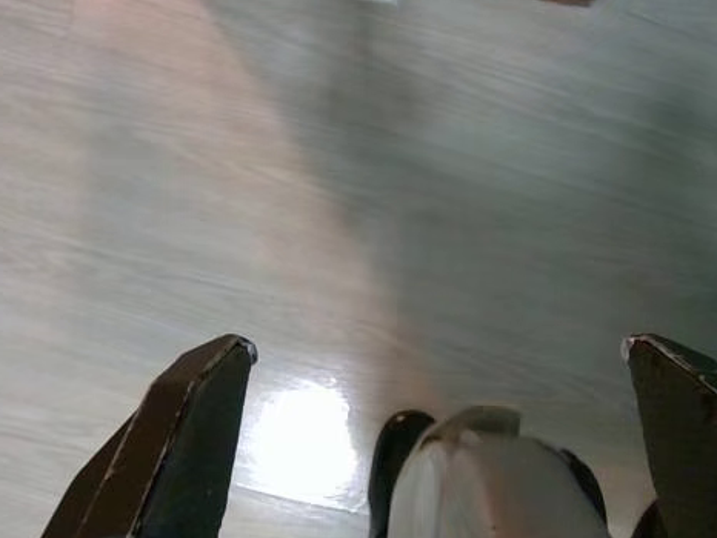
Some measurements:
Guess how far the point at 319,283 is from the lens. About 59.1 centimeters.
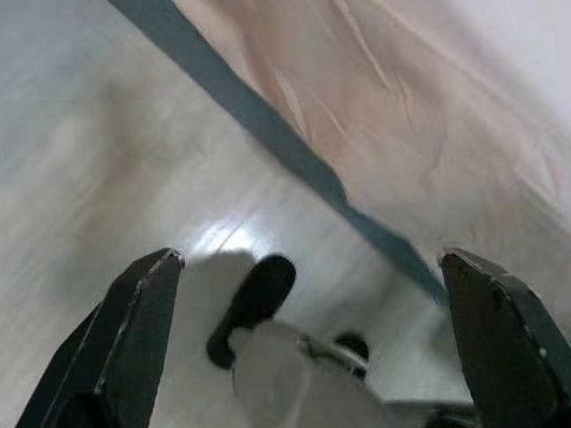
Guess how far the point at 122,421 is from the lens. About 7.4 centimeters.
